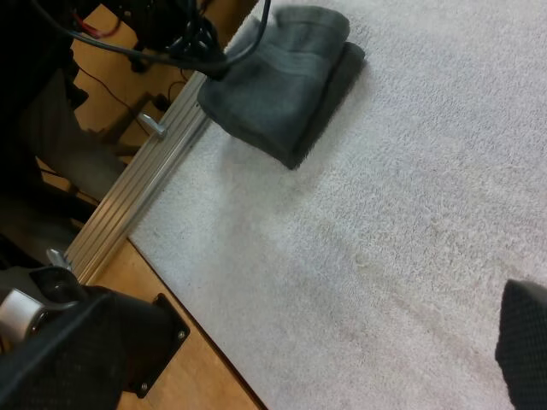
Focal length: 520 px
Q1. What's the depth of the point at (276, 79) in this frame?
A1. I'd say 22.3 in.

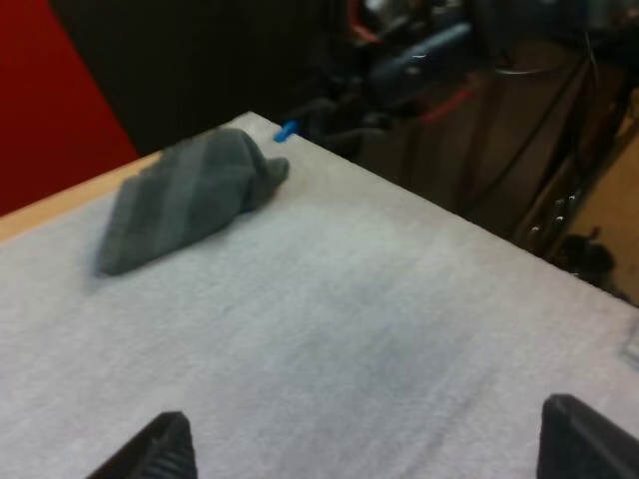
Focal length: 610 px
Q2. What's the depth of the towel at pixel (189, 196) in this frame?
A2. I'd say 23.1 in.

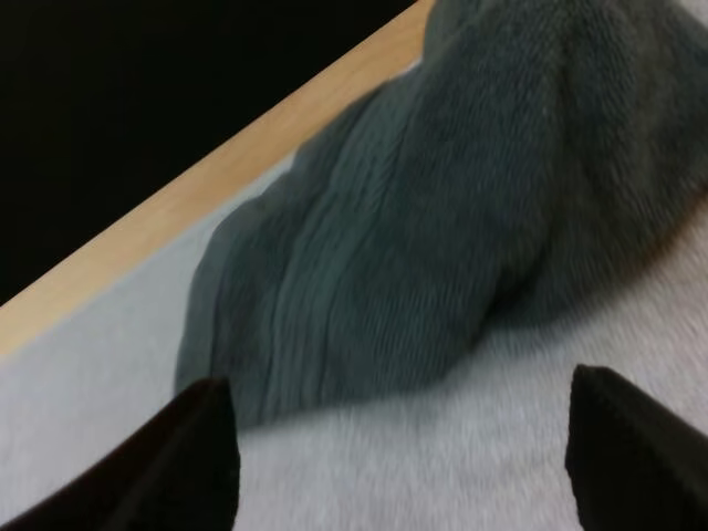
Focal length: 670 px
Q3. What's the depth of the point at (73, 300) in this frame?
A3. I'd say 16.5 in.

